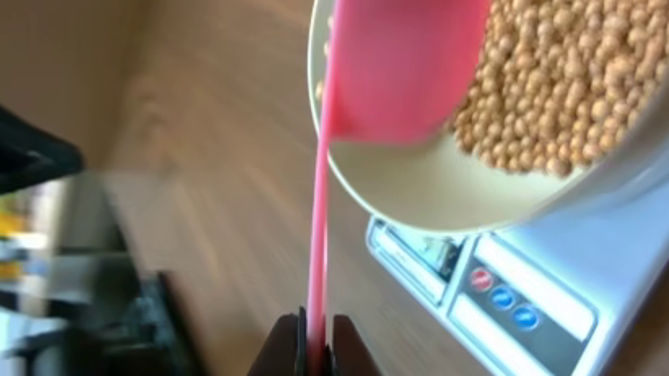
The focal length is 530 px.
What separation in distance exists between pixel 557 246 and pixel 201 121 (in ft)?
1.56

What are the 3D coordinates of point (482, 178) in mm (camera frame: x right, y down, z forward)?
(64, -5, 231)

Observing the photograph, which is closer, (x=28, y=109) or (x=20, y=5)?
(x=20, y=5)

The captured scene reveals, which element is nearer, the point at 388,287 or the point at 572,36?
the point at 572,36

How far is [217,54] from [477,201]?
1.491ft

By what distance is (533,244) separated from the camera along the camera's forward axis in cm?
24.2

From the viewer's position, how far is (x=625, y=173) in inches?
6.77

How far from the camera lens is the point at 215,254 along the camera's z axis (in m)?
0.56

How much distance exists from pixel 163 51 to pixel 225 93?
251mm

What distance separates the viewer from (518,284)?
24.9 cm

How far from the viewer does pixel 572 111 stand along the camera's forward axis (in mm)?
198

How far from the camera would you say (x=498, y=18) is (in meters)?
0.22

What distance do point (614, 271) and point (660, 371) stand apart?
0.05 metres

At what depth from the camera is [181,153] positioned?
66.2cm

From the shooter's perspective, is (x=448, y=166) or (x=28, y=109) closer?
(x=448, y=166)

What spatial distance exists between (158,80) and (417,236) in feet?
1.91

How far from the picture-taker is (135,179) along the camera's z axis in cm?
81.7

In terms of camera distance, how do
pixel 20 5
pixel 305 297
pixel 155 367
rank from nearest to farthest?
pixel 305 297, pixel 155 367, pixel 20 5

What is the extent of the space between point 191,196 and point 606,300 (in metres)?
0.50

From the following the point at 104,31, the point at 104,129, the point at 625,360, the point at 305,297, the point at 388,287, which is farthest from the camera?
the point at 104,129

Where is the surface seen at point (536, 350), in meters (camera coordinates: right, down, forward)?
(0.090, 0.072, 0.244)

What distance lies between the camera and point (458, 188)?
0.23 meters

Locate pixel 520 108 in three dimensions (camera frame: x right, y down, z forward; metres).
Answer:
(0.075, -0.032, 0.213)
